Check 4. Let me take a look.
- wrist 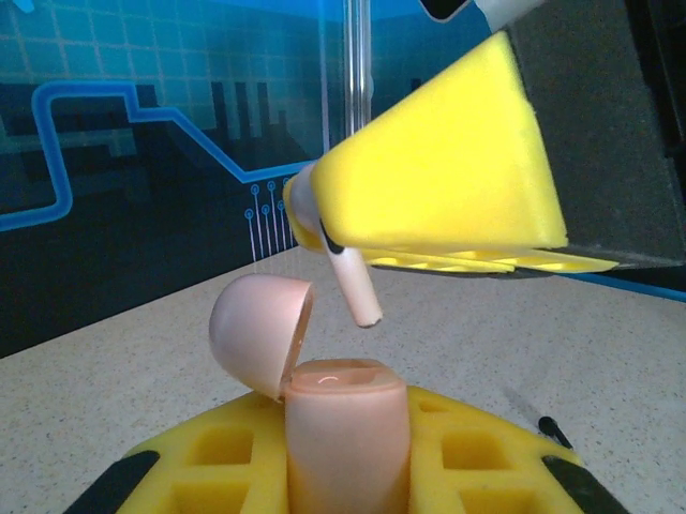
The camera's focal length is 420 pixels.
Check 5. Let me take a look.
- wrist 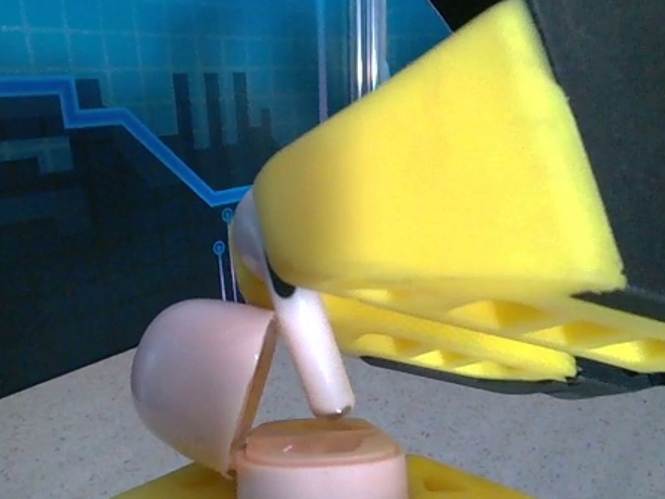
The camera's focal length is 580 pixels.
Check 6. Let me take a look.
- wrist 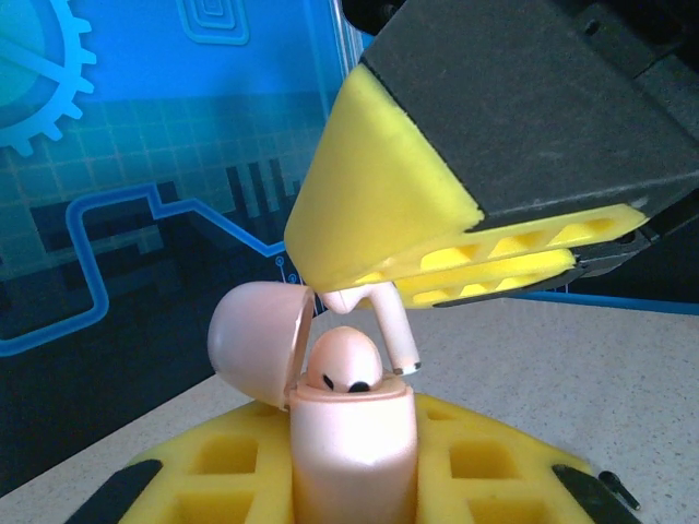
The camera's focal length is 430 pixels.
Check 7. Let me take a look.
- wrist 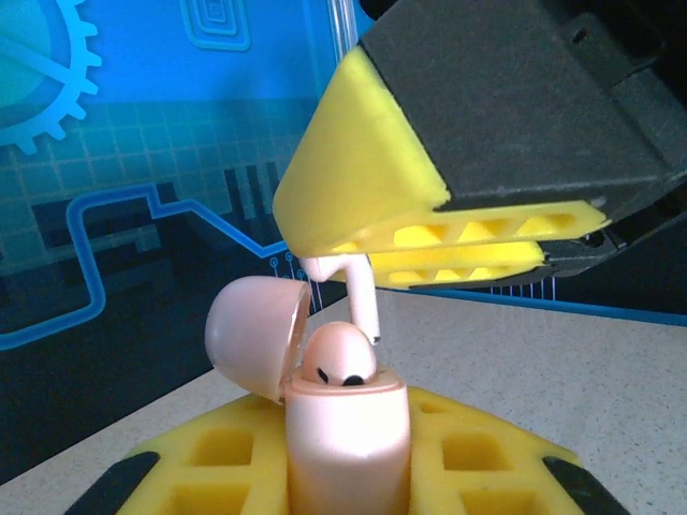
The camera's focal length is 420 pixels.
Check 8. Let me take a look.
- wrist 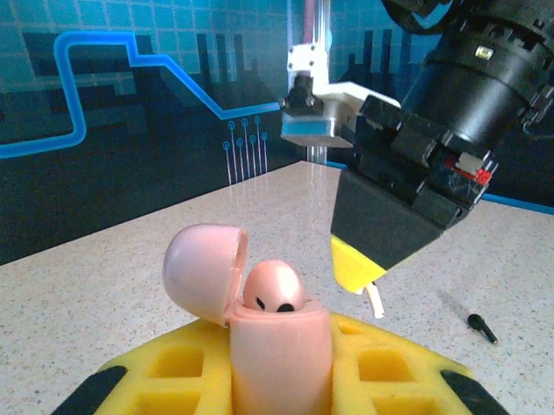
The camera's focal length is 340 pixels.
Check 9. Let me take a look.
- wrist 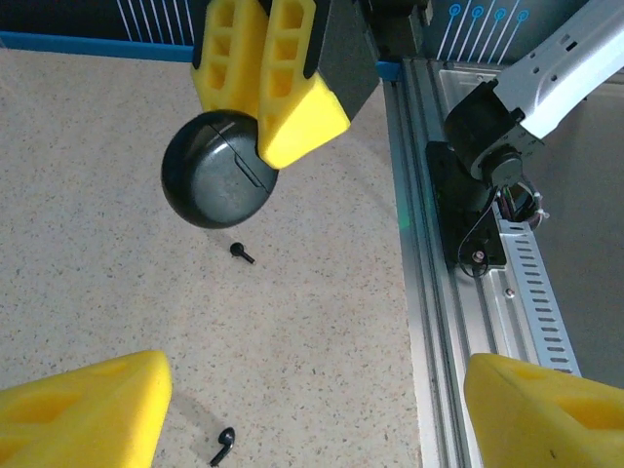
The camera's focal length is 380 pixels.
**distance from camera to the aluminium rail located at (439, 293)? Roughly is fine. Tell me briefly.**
Close to 17 inches.

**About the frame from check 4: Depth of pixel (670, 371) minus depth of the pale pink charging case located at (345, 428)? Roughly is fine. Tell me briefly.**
14 inches behind.

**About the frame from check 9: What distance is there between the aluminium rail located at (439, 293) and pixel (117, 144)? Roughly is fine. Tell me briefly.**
Looks like 18 inches.

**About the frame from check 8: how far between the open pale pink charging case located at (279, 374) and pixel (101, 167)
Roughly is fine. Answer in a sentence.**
My estimate is 22 inches.

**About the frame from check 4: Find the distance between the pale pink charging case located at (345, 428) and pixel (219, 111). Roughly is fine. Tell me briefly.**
approx 26 inches

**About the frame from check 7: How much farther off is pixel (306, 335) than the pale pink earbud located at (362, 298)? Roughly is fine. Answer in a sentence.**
Pixel (306, 335) is farther by 24 inches.

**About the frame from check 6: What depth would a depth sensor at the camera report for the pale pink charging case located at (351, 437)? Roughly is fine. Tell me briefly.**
Somewhere near 2 inches.

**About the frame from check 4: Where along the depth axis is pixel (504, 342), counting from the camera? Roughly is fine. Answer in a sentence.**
Its depth is about 19 inches.

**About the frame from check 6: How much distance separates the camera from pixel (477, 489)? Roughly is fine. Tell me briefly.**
2 inches from the camera.

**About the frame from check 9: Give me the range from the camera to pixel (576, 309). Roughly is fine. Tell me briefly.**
17 inches from the camera.

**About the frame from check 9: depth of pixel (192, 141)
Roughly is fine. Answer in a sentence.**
The camera is 5 inches from pixel (192, 141).

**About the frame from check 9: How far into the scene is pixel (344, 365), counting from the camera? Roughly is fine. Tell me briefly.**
Depth: 14 inches.

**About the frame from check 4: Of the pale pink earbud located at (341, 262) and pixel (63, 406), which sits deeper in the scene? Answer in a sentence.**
I think pixel (63, 406).

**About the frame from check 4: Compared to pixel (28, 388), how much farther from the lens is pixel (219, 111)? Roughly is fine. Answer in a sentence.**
Pixel (219, 111) is farther by 8 inches.

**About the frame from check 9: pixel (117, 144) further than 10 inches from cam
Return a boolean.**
true

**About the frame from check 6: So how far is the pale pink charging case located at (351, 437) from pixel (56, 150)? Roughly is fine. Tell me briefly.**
Just about 23 inches.

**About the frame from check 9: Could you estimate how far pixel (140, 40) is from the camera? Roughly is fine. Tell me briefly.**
Depth: 26 inches.

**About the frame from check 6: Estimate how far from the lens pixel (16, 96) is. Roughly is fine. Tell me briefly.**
Roughly 18 inches from the viewpoint.

